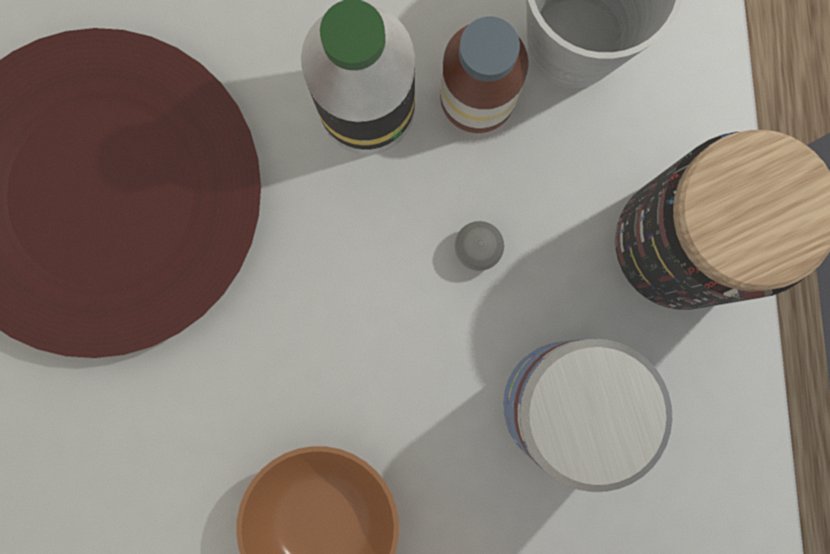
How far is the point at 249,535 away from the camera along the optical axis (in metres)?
0.587

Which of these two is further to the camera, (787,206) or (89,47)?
(89,47)

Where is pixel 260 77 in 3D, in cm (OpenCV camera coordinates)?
(-9.3, -12.0, 62.9)

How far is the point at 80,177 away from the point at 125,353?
4.32 inches

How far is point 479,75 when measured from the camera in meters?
0.530

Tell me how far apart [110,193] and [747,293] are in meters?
0.365

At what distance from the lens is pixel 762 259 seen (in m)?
0.474

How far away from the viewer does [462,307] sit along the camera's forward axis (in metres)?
0.618

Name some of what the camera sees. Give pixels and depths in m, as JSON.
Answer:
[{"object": "bottle", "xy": [360, 76], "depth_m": 0.499}, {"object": "plate", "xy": [118, 192], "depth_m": 0.619}]

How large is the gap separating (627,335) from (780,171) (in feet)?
0.550

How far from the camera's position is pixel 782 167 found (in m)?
0.477

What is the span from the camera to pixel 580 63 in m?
0.544

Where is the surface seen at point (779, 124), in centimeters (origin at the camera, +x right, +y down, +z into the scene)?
(51.3, -21.5, 147.0)

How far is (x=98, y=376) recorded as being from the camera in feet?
2.019

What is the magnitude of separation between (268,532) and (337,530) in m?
0.040

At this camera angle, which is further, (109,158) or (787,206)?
(109,158)

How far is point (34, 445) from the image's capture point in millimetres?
612

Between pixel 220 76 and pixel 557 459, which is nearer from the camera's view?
pixel 557 459
